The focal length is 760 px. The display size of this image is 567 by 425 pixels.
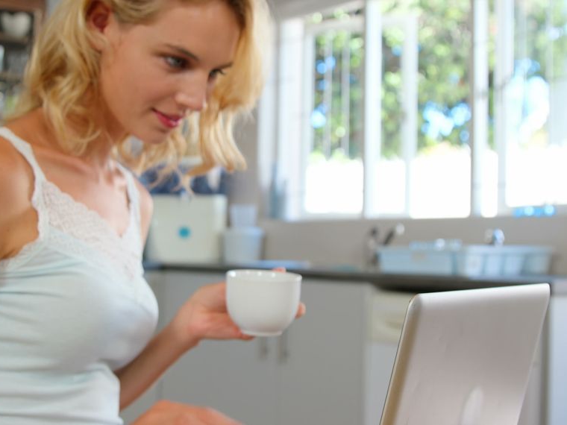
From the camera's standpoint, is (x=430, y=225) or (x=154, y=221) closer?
(x=430, y=225)

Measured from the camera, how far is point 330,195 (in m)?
3.64

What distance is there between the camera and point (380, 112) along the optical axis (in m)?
3.48

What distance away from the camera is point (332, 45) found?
147 inches

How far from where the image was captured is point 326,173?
12.1ft

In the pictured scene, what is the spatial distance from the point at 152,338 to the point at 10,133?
0.45 metres

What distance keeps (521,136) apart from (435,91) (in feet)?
1.62

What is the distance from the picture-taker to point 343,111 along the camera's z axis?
143 inches

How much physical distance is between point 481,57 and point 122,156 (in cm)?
199

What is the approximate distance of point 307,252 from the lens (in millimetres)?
3548

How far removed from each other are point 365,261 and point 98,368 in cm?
222

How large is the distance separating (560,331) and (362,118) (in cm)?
172

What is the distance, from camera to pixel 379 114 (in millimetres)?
3485

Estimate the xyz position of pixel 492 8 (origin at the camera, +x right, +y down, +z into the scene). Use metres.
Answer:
(0.82, -0.80, 3.04)

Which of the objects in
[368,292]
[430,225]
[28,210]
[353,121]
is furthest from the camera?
[353,121]

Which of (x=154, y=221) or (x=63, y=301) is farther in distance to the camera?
(x=154, y=221)

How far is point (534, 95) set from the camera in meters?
2.87

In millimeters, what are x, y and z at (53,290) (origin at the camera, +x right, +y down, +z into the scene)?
(-305, 103, 992)

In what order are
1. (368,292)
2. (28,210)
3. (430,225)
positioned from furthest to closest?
(430,225)
(368,292)
(28,210)

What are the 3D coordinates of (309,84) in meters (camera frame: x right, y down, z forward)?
(0.13, -0.65, 3.86)

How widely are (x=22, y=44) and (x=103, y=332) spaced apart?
9.15 ft

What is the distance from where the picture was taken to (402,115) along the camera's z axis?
11.0 feet
